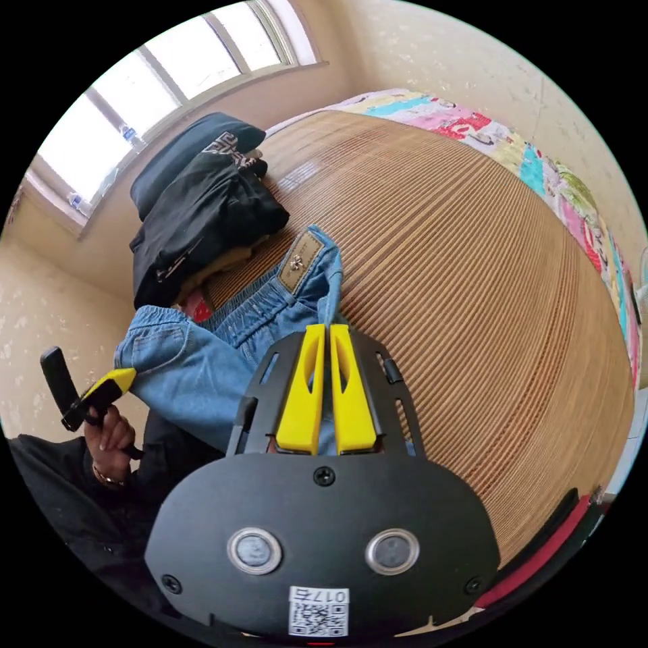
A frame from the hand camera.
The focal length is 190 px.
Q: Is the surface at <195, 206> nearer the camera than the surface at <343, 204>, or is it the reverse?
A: surface at <195, 206>
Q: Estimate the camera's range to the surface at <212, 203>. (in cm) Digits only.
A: 21.2
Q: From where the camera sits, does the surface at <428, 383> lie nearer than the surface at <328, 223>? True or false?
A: true
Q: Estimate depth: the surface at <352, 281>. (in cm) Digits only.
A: 24.6
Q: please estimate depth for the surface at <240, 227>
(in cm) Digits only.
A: 25.5
